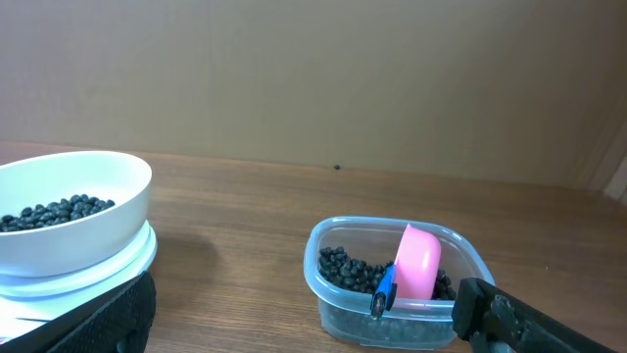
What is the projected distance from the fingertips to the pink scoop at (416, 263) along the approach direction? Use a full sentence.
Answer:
Only counting the approach direction, the pink scoop at (416, 263) is forward of the fingertip plane by 14.7 centimetres.
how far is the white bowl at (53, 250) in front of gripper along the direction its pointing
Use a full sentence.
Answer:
The along-axis distance from the fingertips to the white bowl at (53, 250) works out to 13.3 centimetres.
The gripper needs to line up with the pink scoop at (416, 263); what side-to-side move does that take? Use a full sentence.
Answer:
Lining my fingers up with the pink scoop at (416, 263) takes a sideways move of 9.1 centimetres to the right.
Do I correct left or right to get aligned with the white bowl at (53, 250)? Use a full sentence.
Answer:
To line up with the white bowl at (53, 250), the gripper must shift left.
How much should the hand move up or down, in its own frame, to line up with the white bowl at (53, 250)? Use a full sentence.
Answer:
The up/down offset of the white bowl at (53, 250) from the tool axis, in gripper coordinates, is 9.0 centimetres down.
